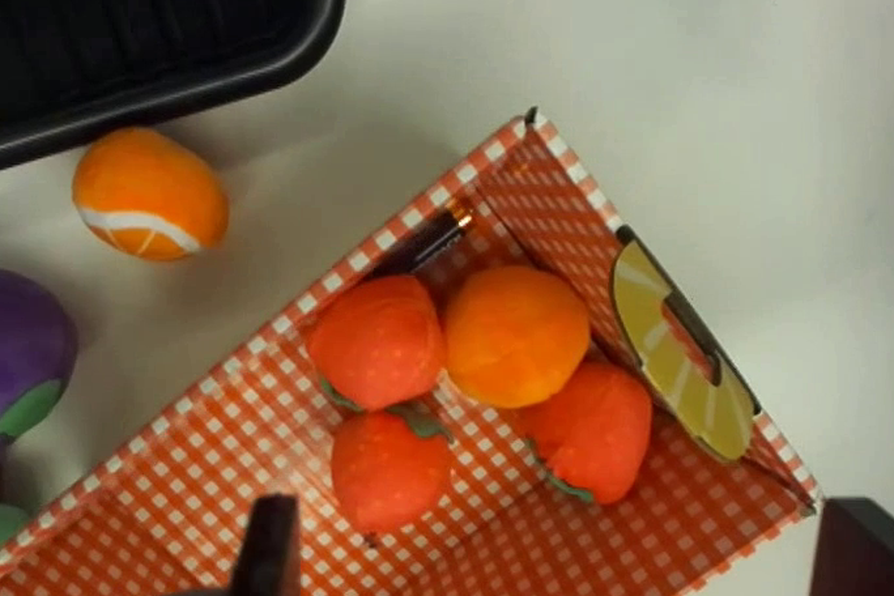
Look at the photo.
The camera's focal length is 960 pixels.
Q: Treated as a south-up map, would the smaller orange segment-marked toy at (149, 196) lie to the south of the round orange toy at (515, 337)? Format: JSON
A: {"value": "yes"}
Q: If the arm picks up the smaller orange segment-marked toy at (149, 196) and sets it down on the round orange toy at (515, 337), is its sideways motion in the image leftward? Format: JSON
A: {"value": "no"}
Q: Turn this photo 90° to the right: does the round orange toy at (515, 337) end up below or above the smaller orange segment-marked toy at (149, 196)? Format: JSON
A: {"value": "below"}
